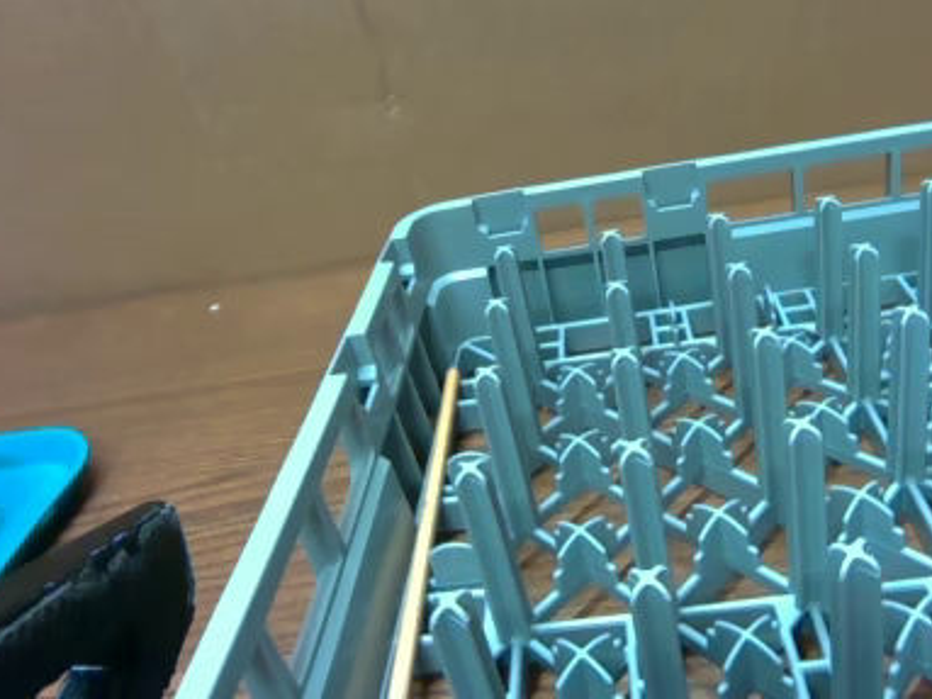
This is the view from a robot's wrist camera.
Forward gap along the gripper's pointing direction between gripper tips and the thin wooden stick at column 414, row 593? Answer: 0.145 metres
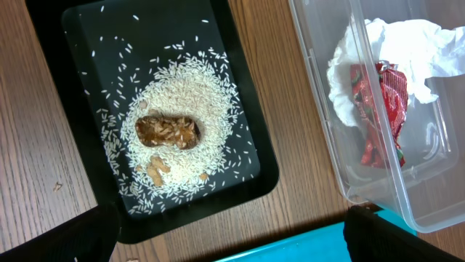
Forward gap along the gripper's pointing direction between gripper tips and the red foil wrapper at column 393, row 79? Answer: 0.189 metres
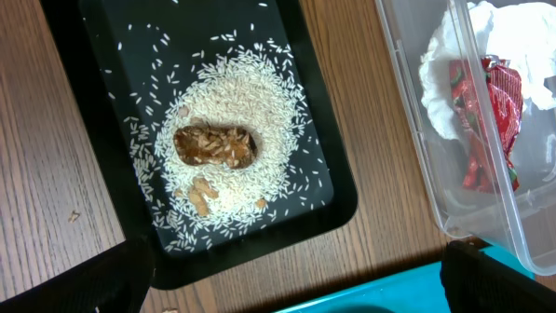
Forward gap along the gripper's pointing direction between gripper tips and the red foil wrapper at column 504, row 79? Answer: 0.189 metres
